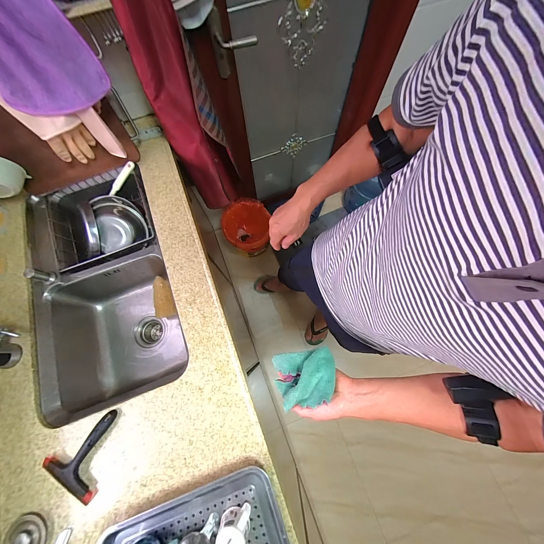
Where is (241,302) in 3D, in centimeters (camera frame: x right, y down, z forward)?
(-17.7, 17.7, 137.6)

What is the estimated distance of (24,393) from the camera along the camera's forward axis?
583 millimetres

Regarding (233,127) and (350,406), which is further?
(233,127)

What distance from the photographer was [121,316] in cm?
85.0

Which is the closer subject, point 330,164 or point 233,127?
point 330,164

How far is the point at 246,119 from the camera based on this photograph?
1.09 metres

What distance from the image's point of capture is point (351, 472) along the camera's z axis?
119.2 centimetres

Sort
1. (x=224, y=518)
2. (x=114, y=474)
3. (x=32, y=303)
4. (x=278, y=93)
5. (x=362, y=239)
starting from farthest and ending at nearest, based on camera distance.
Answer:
(x=278, y=93)
(x=32, y=303)
(x=114, y=474)
(x=224, y=518)
(x=362, y=239)

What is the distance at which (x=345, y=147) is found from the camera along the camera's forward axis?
408mm

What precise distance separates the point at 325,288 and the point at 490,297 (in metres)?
0.37

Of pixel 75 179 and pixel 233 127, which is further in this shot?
pixel 233 127

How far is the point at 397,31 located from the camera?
2.711 ft

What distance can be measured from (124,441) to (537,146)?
800mm

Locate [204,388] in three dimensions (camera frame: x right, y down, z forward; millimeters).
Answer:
(-164, 282, 573)

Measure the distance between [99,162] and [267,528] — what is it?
103.6 cm

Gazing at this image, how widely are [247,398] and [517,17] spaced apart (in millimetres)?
658

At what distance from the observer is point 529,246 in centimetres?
15.3

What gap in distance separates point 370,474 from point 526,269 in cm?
148.8

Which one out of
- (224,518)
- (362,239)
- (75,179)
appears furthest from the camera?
(75,179)

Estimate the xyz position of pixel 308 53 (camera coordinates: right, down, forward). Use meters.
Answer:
(0.126, -0.761, 0.825)

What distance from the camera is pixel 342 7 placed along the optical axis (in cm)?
73.8

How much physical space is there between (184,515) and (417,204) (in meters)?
0.70

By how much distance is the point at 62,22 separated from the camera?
443 mm
